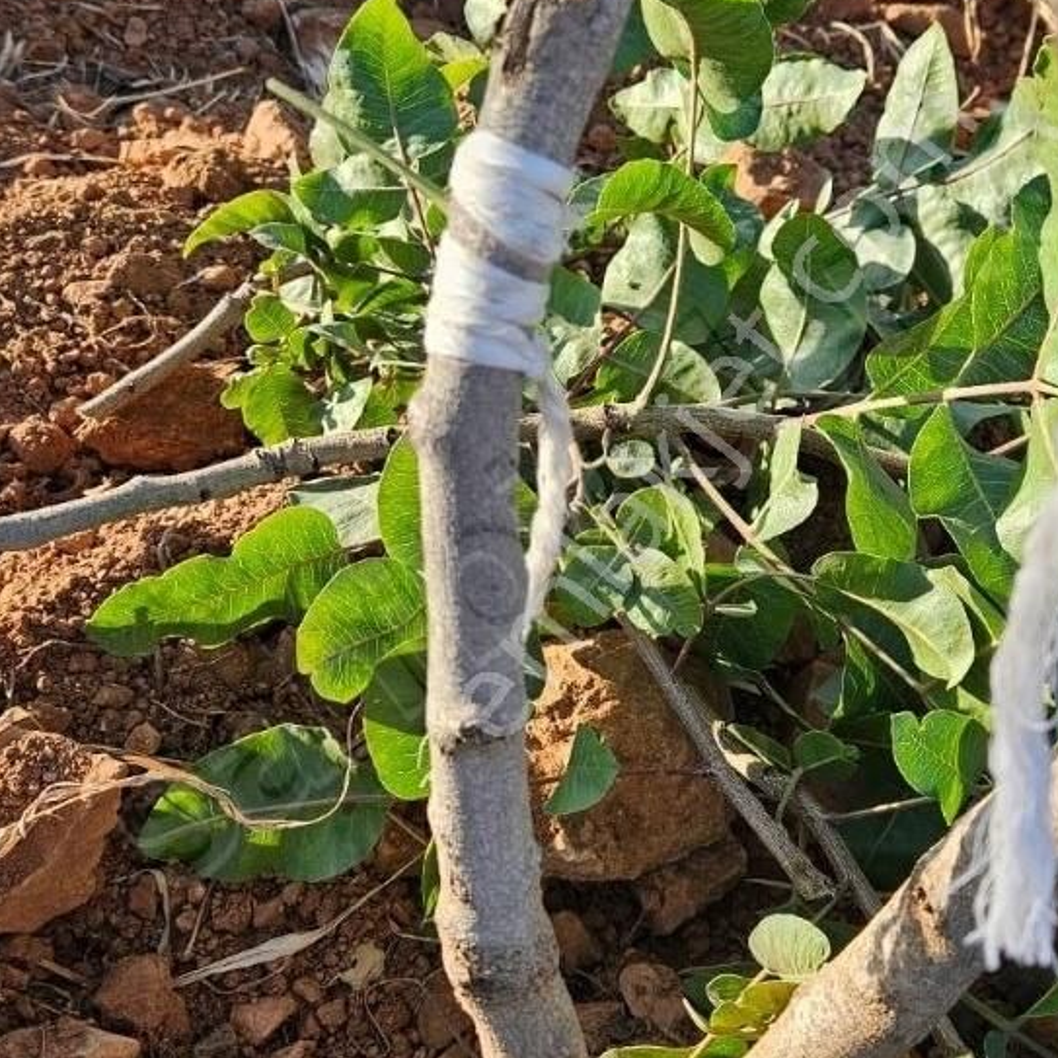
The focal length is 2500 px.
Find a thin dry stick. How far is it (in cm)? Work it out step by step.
Pixel: (723, 768)
Edge pixels: (622, 618), (815, 895)
Size in the image = sqrt((815 - 622)^2 + (895 - 618)^2) = 338 px
True size ≈ 9.6 cm
Depth = focal length * true size / size in the image = 2500 * 9.6 / 338 = 71.0 cm
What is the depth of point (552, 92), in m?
0.512
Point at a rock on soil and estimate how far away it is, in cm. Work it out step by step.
Pixel: (643, 756)
Edge pixels: (575, 642), (649, 871)
Size in the image = sqrt((649 - 575)^2 + (871 - 642)^2) = 241 px
True size ≈ 7.1 cm
Depth = focal length * true size / size in the image = 2500 * 7.1 / 241 = 73.7 cm
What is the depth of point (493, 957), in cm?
57.7
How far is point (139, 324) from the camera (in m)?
0.871
